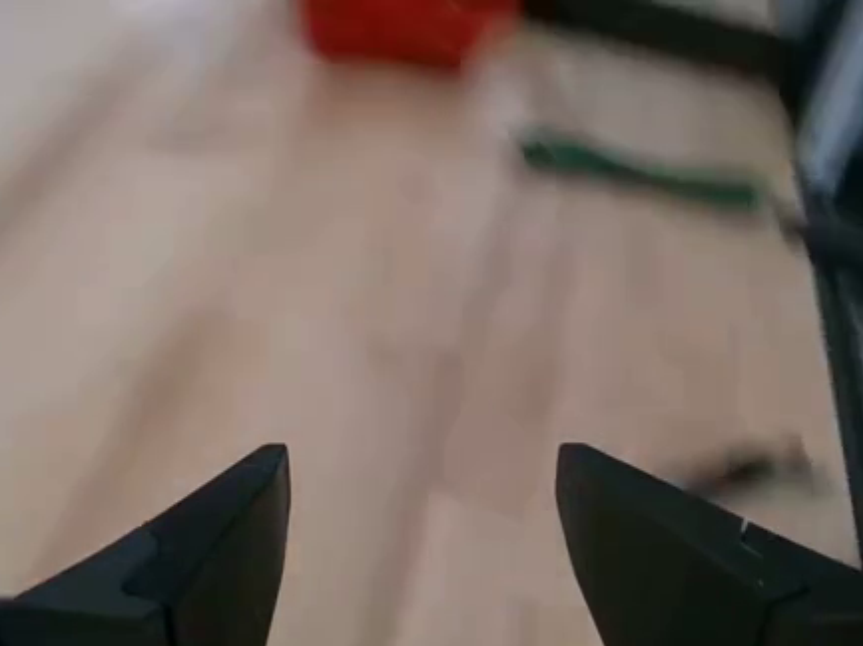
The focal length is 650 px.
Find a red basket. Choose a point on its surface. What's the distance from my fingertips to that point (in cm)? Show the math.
Where the fingertips would meet: pixel (429, 478), depth ≈ 11.0 cm
Red basket: pixel (411, 30), depth ≈ 44.7 cm
Ahead = object depth − fingertip depth = 44.7 − 11.0 = 33.7 cm
Right of the fingertips ≈ 1.9 cm
Down from the fingertips ≈ -25.2 cm
Distance = √(ahead² + right² + down²) = √(33.7² + 1.9² + (-25.2)²) = 42.1 cm
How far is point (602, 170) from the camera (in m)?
0.42
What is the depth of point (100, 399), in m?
0.30
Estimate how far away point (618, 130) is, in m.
0.47
